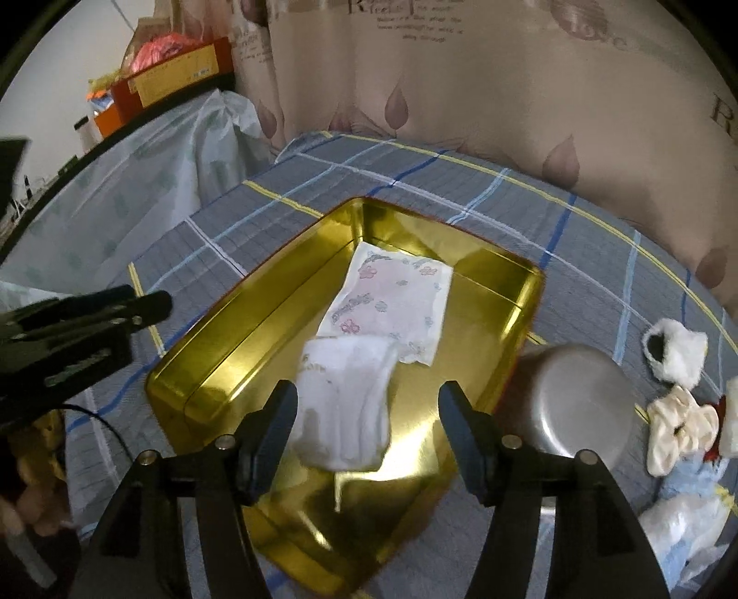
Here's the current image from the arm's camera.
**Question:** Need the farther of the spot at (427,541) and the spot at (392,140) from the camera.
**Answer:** spot at (392,140)

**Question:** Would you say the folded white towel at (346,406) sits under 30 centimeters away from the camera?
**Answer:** Yes.

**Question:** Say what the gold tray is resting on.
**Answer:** A grey-blue striped cloth

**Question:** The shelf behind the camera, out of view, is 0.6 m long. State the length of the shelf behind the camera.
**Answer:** The shelf is 0.6 m long.

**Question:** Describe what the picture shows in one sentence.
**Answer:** A black gripper is held over a shiny gold tray with white items inside, set on a striped cloth in front of a tan curtain.

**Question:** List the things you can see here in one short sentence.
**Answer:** There is a gold tray, two white cloth-like items, a rounded silver metal object, some small fluffy items, a striped cloth, a tan curtain and black gripper parts.

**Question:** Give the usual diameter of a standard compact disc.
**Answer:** About 12 cm

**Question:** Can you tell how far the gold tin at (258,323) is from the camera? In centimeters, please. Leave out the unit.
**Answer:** 21.3

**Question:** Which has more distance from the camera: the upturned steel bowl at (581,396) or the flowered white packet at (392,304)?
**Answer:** flowered white packet

